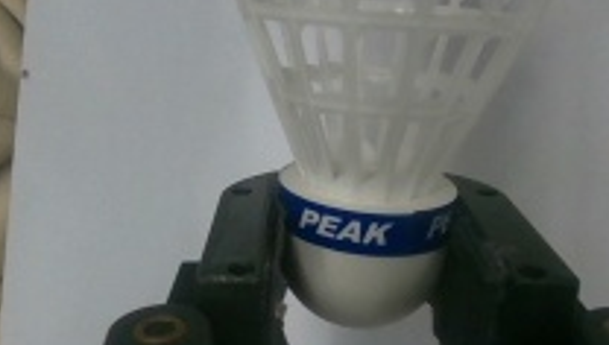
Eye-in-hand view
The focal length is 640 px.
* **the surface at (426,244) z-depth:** 8.1 centimetres.
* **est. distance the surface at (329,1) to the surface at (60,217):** 14.3 centimetres.
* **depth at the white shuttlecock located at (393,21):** 6.9 centimetres.
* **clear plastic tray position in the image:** Can't see any clear plastic tray.
